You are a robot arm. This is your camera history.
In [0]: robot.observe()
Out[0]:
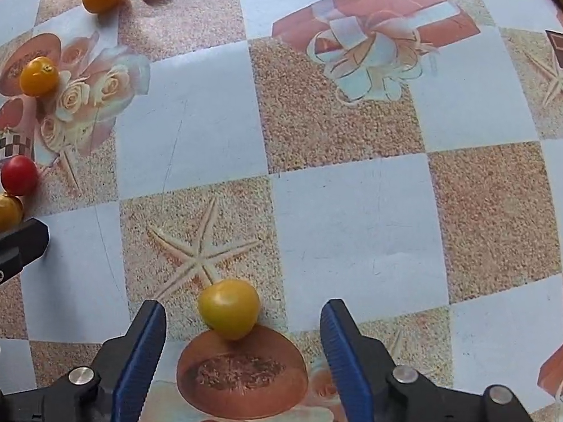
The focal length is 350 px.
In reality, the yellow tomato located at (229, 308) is 2 cm wide.
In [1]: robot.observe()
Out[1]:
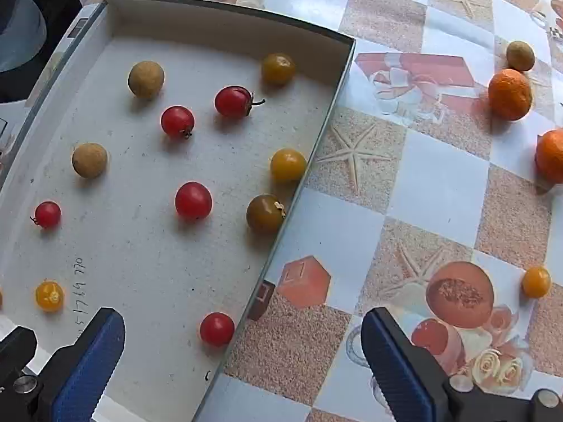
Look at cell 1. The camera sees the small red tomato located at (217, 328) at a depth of 19 cm.
